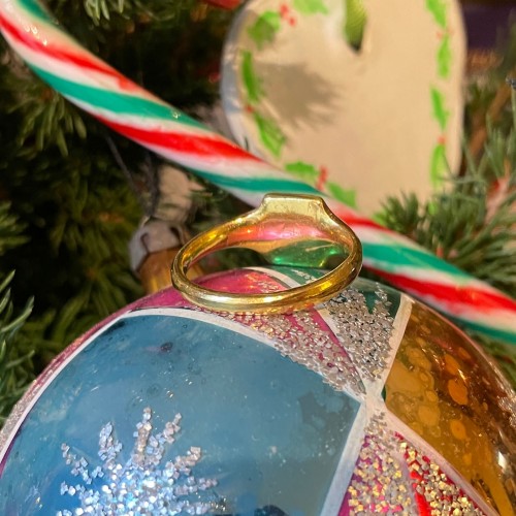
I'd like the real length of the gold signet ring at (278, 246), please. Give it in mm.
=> About 20 millimeters.
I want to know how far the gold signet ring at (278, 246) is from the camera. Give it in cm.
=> About 10.7 centimeters.
